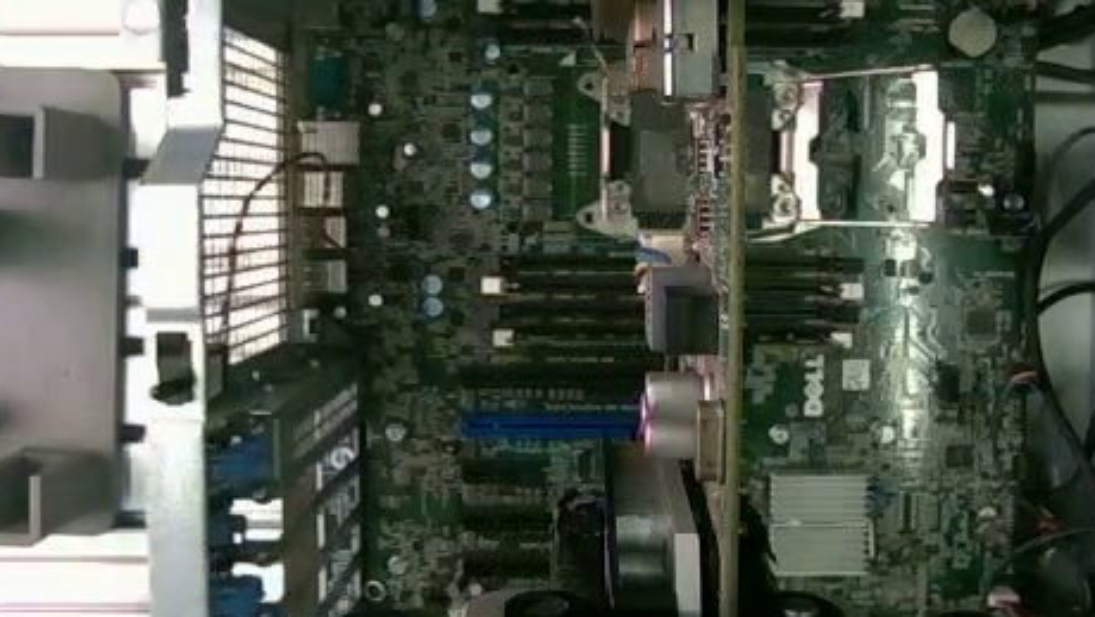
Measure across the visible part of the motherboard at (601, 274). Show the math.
Real size ≈ 29.9 cm
Edges: (305, 268), (1014, 283)
Size in pixels = √((1014 - 305)² + (283 - 268)²) = 709 px
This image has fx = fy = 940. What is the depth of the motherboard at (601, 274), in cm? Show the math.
Distance from the camera = focal length × real size / size in pixels = 940 × 29.9 / 709 = 39.6 cm
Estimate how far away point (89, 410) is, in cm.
41.6
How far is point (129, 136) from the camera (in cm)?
41.4
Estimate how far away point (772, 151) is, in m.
0.393
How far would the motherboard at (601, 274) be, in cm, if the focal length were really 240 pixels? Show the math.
Distance from the camera = focal length × real size / size in pixels = 240 × 29.9 / 709 = 10.1 cm
